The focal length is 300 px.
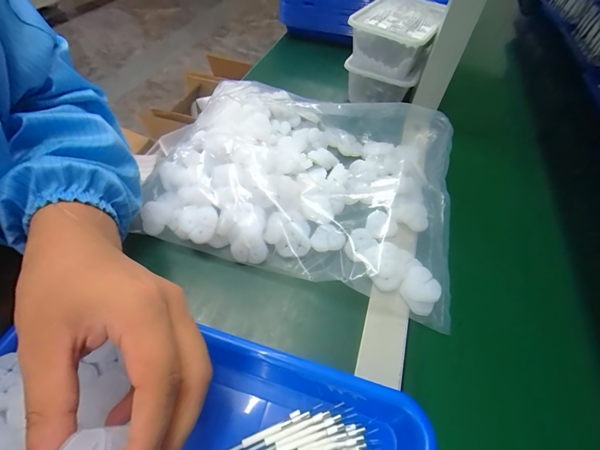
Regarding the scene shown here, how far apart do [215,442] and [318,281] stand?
15.1cm

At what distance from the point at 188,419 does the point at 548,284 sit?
693 millimetres

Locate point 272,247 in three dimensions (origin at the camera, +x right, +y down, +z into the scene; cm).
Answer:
(-2.9, 2.4, 32.5)

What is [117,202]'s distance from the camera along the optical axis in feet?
0.827

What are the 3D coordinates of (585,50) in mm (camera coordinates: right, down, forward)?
(683, -417, 719)

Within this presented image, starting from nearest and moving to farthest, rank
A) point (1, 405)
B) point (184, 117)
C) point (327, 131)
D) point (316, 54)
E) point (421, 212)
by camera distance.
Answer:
point (1, 405) → point (421, 212) → point (327, 131) → point (316, 54) → point (184, 117)

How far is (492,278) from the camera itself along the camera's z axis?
0.677 metres

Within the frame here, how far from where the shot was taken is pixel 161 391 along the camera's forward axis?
0.143 meters

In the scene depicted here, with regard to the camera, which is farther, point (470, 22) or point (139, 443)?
point (470, 22)

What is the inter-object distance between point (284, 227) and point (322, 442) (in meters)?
0.194

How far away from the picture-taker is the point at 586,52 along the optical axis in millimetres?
719

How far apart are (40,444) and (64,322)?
5.2cm

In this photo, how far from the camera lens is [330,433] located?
224 mm

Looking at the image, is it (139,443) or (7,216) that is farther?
(7,216)

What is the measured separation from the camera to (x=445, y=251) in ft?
1.079

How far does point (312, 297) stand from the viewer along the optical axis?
0.303m

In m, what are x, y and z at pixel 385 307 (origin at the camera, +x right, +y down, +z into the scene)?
(0.084, 0.081, 0.295)

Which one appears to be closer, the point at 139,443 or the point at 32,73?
the point at 139,443

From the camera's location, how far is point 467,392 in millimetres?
688

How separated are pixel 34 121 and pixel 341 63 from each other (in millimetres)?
431

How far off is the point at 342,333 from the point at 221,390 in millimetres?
122

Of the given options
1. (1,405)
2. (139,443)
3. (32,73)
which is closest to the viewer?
(139,443)

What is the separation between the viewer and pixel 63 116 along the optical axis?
0.250m
